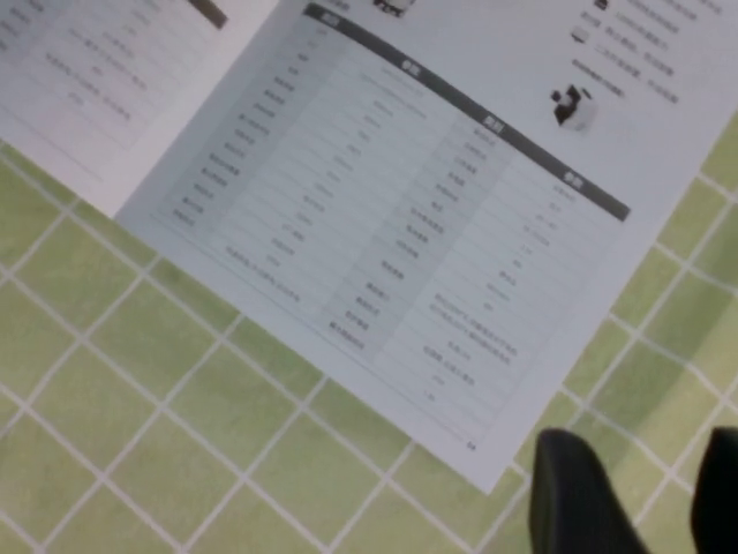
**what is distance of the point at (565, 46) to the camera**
14 inches

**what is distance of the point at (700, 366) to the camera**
12 inches

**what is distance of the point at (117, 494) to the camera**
12 inches

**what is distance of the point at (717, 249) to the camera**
13 inches

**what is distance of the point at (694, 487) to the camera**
12 inches

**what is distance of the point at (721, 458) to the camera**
4 inches

